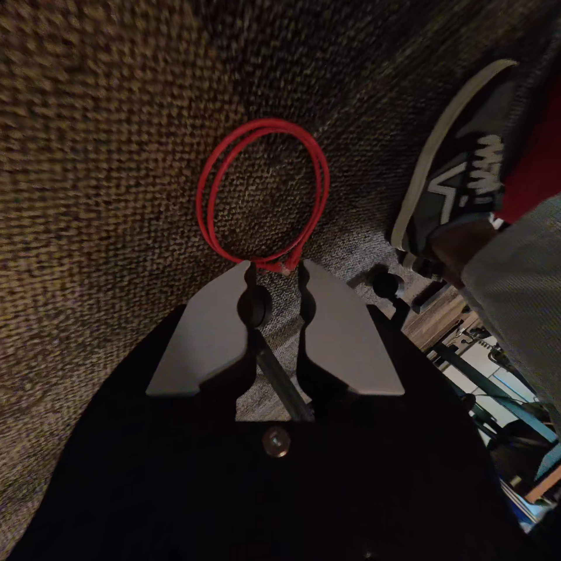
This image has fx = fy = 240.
- Camera-to-spot at (460, 21) range in mm? Use a full sentence.
- The spot at (460, 21) has a depth from the camera of 264 mm.
- How far into the scene is the spot at (246, 273), counting from the camera in mm? Use a full sentence.
- The camera sees the spot at (246, 273) at a depth of 115 mm.
- What's the spatial distance between the spot at (334, 72) and the spot at (460, 21) in mm? Use a full sentence.
- A straight line from the spot at (334, 72) to the spot at (460, 21) would be 180 mm long.
